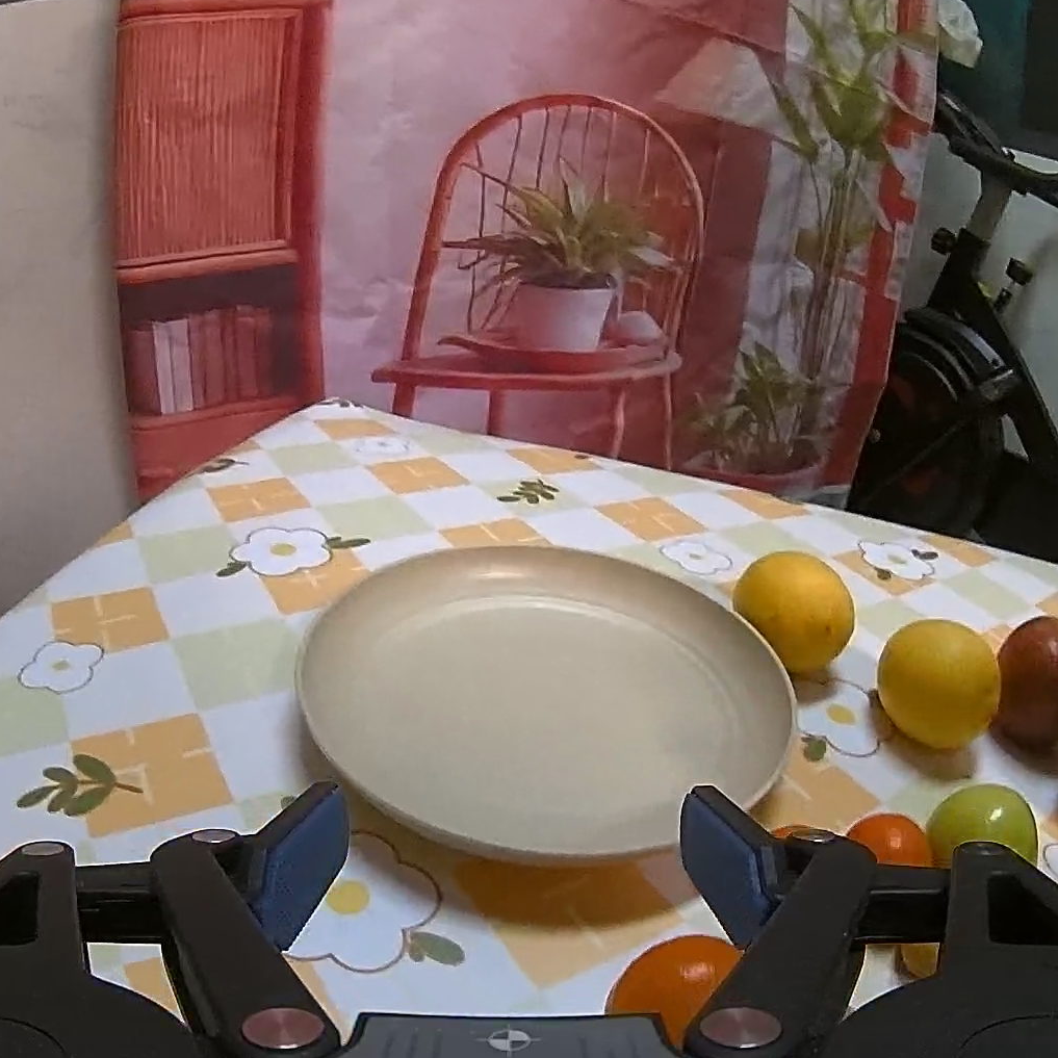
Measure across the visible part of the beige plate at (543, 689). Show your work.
True size ≈ 19.2 cm
Edges: (300, 705), (797, 705)
Apparent size = 797 − 300 = 497 px
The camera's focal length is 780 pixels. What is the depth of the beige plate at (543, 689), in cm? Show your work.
Distance from the camera = focal length × true size ÷ apparent size = 780 × 19.2 ÷ 497 = 30.1 cm
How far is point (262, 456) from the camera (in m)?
0.53
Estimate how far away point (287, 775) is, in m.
0.28
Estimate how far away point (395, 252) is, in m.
0.79
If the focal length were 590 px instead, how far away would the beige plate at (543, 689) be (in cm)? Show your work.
Distance from the camera = focal length × true size ÷ apparent size = 590 × 19.2 ÷ 497 = 22.8 cm
